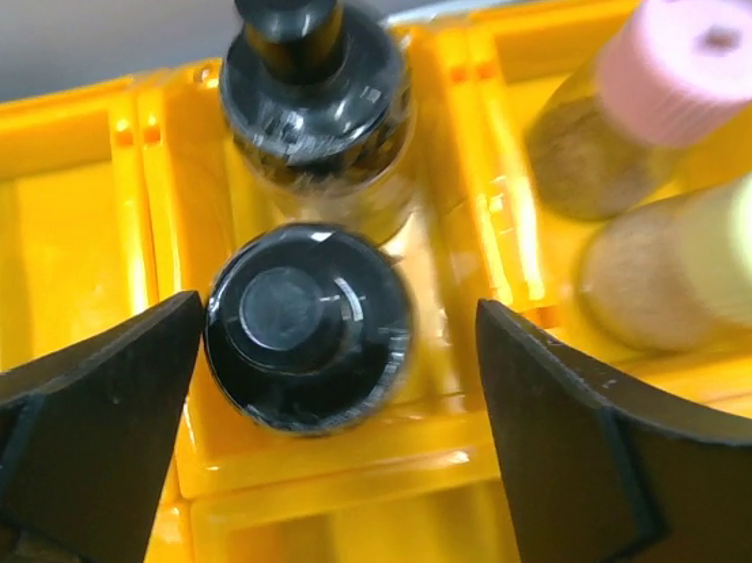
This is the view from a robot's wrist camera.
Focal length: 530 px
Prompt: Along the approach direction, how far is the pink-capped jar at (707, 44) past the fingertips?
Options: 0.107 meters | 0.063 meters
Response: 0.063 meters

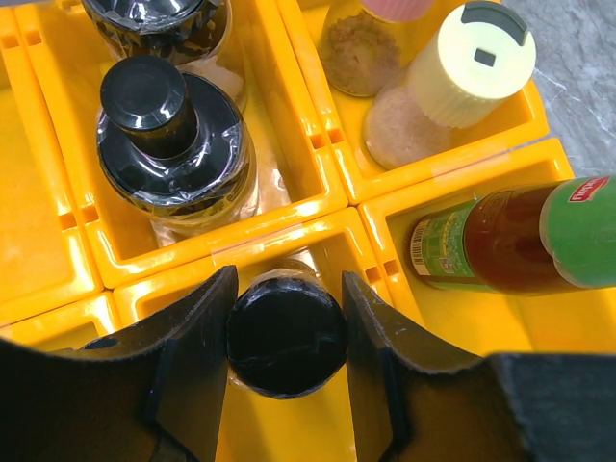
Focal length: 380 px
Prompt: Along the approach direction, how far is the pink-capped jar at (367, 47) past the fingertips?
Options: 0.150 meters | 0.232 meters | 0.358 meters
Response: 0.150 meters

